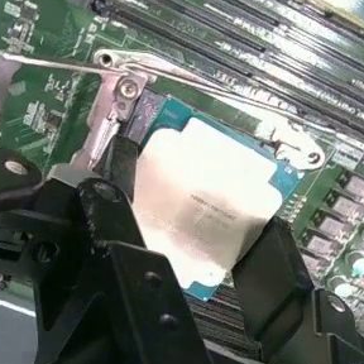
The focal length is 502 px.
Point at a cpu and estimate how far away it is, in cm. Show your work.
Pixel: (202, 211)
Opposite edges: (140, 152), (254, 240)
Span in the image = sqrt((254 - 140)^2 + (240 - 152)^2) = 144 px
Actual span ≈ 4.3 cm
Distance from the camera = focal length * actual span / span in the image = 502 * 4.3 / 144 = 15.0 cm
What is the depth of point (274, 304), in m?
0.130
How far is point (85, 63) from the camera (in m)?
0.193
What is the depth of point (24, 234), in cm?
10.4
